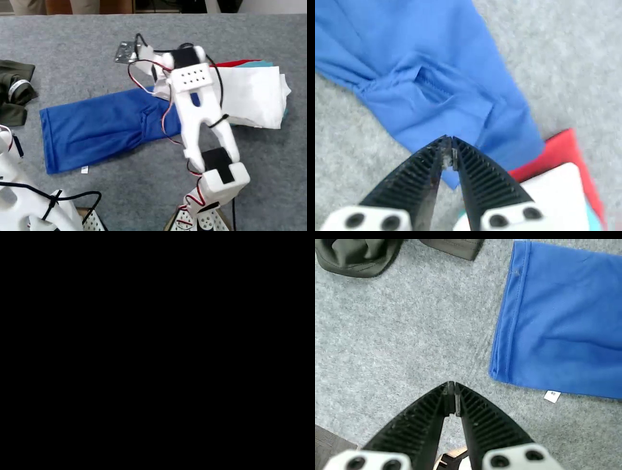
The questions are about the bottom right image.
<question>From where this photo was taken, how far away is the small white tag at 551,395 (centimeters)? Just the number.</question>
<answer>25.3</answer>
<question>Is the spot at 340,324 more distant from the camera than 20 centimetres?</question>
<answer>yes</answer>
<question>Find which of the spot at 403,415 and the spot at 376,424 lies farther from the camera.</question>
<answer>spot at 376,424</answer>
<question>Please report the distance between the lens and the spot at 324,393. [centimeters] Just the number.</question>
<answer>29.2</answer>
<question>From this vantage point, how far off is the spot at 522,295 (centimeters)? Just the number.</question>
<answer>23.9</answer>
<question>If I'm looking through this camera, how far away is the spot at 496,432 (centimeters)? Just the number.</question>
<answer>8.9</answer>
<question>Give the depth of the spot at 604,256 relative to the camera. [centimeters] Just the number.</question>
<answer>23.2</answer>
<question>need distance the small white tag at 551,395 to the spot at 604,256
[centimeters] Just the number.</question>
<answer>16.0</answer>
